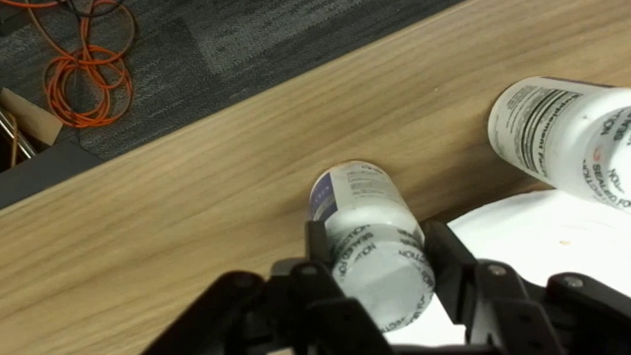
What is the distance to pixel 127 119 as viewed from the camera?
130.0cm

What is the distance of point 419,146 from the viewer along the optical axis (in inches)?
9.14

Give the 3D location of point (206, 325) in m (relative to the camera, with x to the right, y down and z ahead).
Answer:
(-0.025, 0.034, 0.097)

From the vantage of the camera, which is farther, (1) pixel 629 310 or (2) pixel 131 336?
(2) pixel 131 336

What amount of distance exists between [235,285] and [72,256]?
165 millimetres

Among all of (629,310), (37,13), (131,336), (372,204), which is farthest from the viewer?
(37,13)

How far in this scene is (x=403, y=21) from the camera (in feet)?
4.248

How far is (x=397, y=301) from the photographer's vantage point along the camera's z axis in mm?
150

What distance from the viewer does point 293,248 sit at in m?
0.244

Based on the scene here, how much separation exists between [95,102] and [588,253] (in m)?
1.333

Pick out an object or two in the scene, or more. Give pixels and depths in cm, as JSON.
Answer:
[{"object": "white bottle", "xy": [377, 246], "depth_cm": 14.7}]

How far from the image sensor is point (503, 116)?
8.49 inches

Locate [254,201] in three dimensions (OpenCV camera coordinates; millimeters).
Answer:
(-33, 13, 233)

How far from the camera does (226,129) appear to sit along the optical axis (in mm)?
220

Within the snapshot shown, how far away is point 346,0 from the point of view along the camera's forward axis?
1.257 meters

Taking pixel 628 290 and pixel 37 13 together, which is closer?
pixel 628 290

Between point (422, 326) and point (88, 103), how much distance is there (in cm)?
129.7

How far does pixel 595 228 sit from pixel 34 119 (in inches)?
56.60
